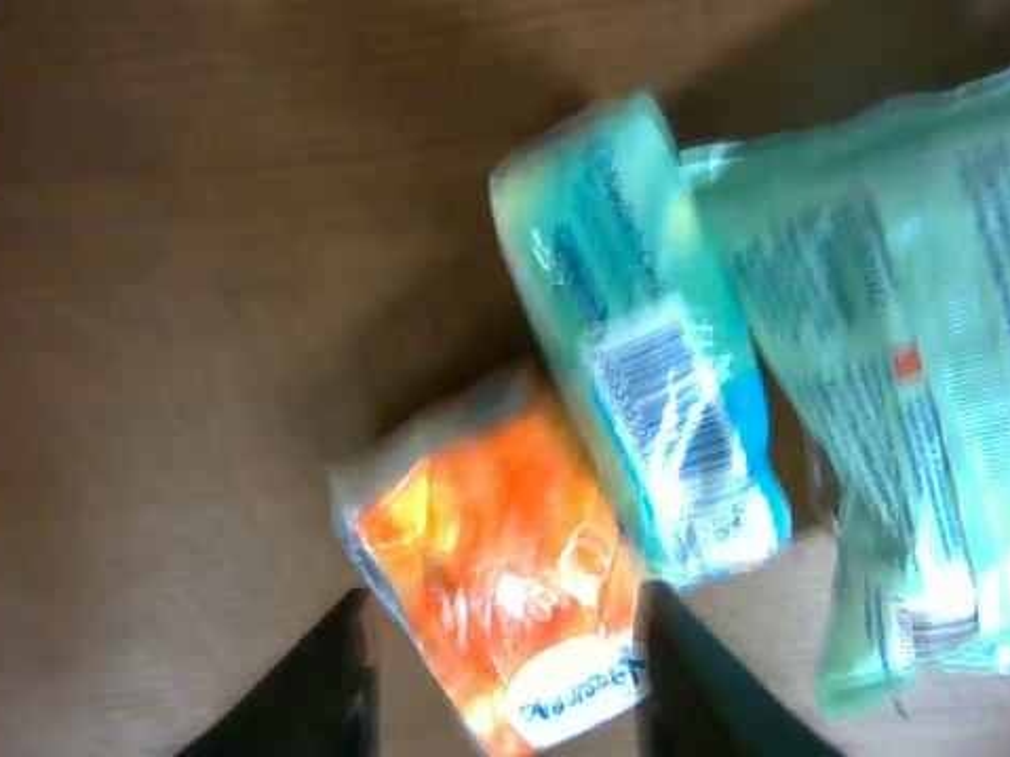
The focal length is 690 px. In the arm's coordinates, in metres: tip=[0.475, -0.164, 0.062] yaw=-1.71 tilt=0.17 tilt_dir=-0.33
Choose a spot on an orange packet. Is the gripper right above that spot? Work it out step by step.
Orange packet: at (494, 557)
Where the gripper would land: (503, 507)
Error right in the picture: about -0.002 m
Error up in the picture: about -0.010 m
Picture right, in the arm's axes = (cos(yaw), sin(yaw)) = (cos(-1.71), sin(-1.71)) = (-0.139, -0.990)
Picture up, in the arm's axes = (-sin(yaw), cos(yaw)) = (0.990, -0.139)
Move = error right * picture right + error up * picture up = -0.002 * (-0.139, -0.990) + (-0.010) * (0.990, -0.139) = (-0.010, 0.003) m
Goal = tip + move = (0.475, -0.164) + (-0.010, 0.003) = (0.465, -0.161) m
Length of the move = sqrt((-0.010)^2 + 0.003^2) = 0.010 m
Lined up (within 0.02 m)? 0.010 < 0.02, so yes
